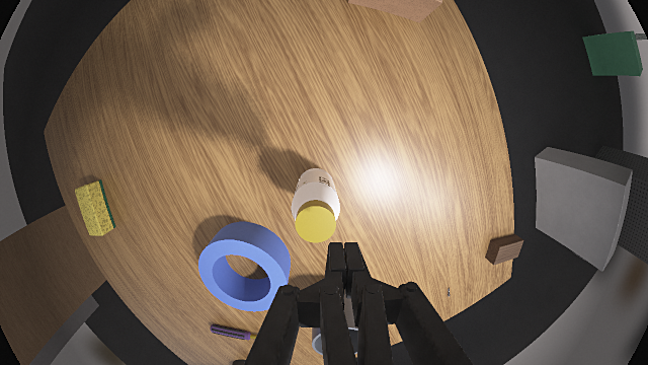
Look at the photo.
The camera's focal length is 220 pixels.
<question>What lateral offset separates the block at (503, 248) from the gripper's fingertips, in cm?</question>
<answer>28.9cm right</answer>
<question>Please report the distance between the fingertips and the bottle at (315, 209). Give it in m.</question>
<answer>0.052m</answer>
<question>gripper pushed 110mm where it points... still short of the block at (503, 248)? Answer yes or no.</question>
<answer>yes</answer>
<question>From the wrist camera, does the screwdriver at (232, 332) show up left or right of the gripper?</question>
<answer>left</answer>
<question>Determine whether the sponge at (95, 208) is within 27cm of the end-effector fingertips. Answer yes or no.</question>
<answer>no</answer>
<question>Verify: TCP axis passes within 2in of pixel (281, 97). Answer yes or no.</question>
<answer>no</answer>
